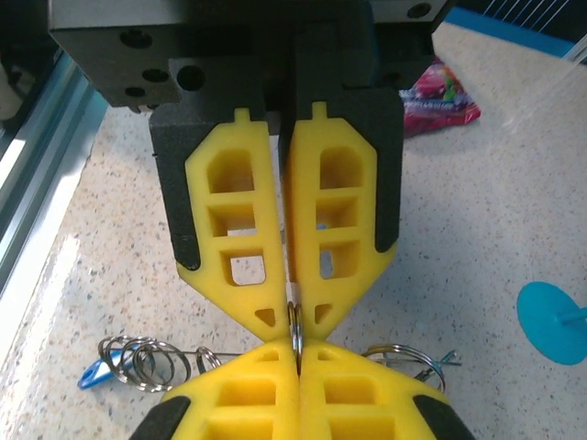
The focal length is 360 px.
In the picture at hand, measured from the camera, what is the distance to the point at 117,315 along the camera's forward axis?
237mm

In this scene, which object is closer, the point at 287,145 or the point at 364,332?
the point at 287,145

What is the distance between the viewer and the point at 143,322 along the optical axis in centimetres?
23.9

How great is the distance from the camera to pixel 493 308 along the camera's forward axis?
31.7cm

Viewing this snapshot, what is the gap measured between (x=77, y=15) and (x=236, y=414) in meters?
0.085

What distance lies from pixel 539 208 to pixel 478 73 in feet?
0.700

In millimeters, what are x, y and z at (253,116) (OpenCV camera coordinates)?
(-9, -24, 82)

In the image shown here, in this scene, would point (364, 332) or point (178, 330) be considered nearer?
point (178, 330)

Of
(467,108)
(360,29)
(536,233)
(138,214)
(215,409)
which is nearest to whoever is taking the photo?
(215,409)

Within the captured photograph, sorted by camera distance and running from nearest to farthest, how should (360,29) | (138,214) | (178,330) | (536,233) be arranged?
(360,29), (178,330), (138,214), (536,233)

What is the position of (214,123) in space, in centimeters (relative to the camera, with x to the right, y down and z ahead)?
(-1.8, -2.3, 8.1)

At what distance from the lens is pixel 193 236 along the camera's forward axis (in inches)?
3.33

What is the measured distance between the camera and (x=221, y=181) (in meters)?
0.090

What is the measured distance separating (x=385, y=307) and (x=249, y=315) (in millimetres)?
222

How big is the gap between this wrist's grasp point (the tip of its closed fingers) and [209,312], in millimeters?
174

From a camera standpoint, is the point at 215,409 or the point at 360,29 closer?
the point at 215,409

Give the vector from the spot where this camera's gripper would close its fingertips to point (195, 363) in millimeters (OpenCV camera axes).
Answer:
(-67, 57, 142)

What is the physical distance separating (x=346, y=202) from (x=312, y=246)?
14 mm

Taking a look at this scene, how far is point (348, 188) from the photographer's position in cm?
8.8

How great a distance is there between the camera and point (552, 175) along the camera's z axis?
0.426 metres

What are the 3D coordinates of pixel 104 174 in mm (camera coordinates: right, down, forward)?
(-150, -39, 280)

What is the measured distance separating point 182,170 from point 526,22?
74.6 cm

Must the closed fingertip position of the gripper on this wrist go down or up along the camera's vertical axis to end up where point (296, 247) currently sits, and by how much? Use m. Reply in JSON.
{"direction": "up", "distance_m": 0.029}

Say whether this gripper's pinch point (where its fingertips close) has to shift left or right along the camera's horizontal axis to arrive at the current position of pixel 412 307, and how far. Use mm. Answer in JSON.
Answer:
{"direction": "right", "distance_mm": 96}

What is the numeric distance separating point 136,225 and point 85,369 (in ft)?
0.336

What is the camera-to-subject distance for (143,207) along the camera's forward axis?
27.6 centimetres

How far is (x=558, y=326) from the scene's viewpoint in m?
0.320
